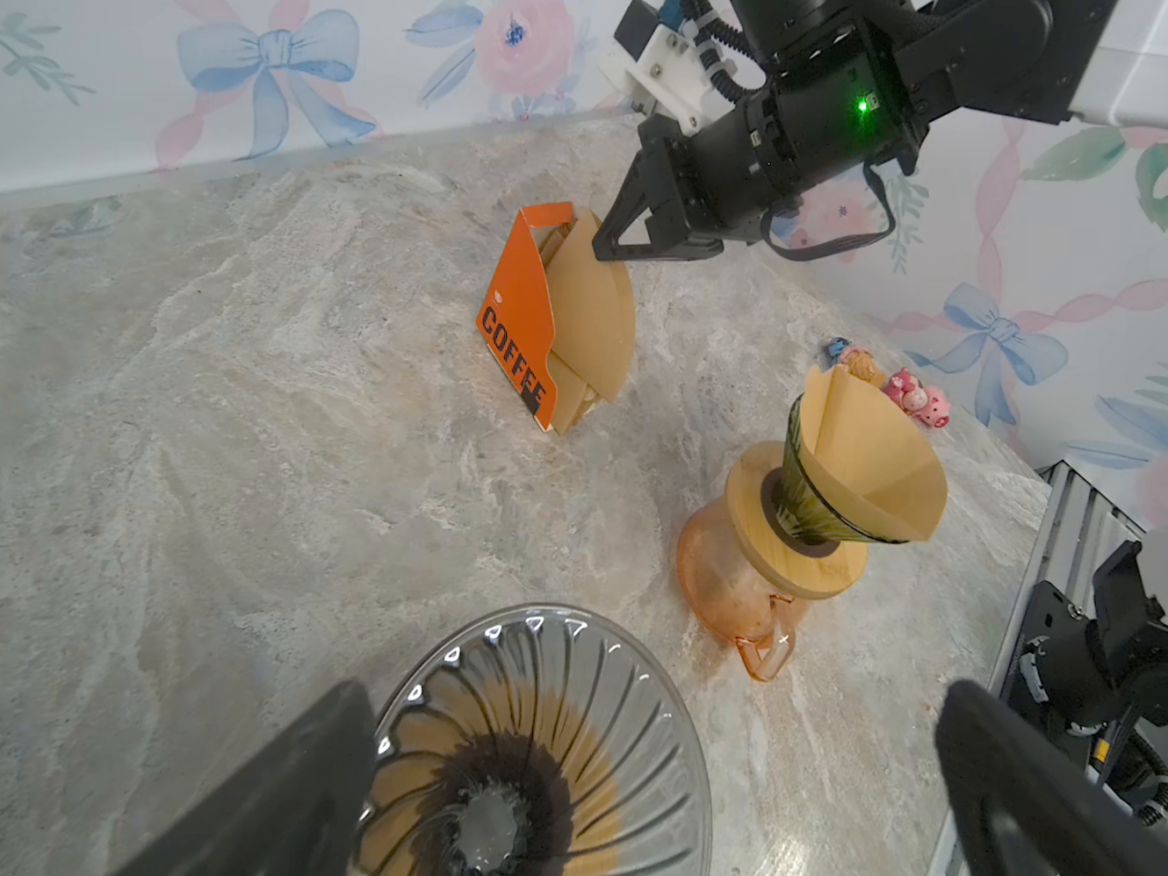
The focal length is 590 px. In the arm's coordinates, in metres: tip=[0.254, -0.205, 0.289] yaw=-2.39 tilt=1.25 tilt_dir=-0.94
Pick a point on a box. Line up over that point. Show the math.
Box: at (515, 308)
Where the gripper would land: (485, 866)
Gap right in the image ≈ -0.035 m (measured parallel to the ground, though from here the point appears right of the landing spot)
Gap up in the image ≈ 0.319 m
Image right, in the arm's axes = (cos(yaw), sin(yaw)) = (cos(-2.39), sin(-2.39)) = (-0.731, -0.683)
Image up, in the arm's axes = (-sin(yaw), cos(yaw)) = (0.683, -0.731)
Move = gap right * image right + gap up * image up = -0.035 * (-0.731, -0.683) + 0.319 * (0.683, -0.731) = (0.243, -0.209) m
New position = tip + move = (0.254, -0.205) + (0.243, -0.209) = (0.497, -0.414) m
Length of the move = sqrt(0.243^2 + (-0.209)^2) = 0.321 m
Lined up already (within 0.02 m)? 0.321 >= 0.02, so no
